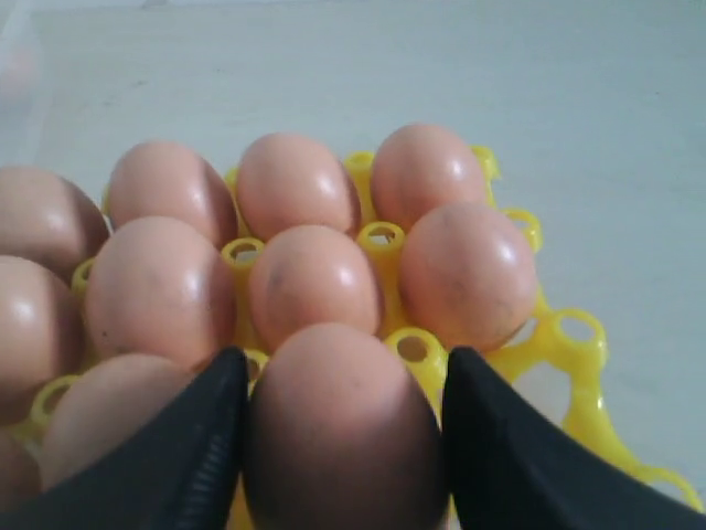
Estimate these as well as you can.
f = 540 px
**Which would the camera see as farther away: pixel (327, 242) or pixel (113, 177)?
A) pixel (113, 177)
B) pixel (327, 242)**
A

**Which would the camera see as farther away: pixel (608, 440) or the brown egg located at (343, 432)?
A) pixel (608, 440)
B) the brown egg located at (343, 432)**
A

**Which would the camera see as farther away: pixel (274, 434) or pixel (412, 255)?
A) pixel (412, 255)
B) pixel (274, 434)**
A

**Which would the camera see as farther away: pixel (145, 62) or pixel (409, 515)?
A) pixel (145, 62)
B) pixel (409, 515)**
A

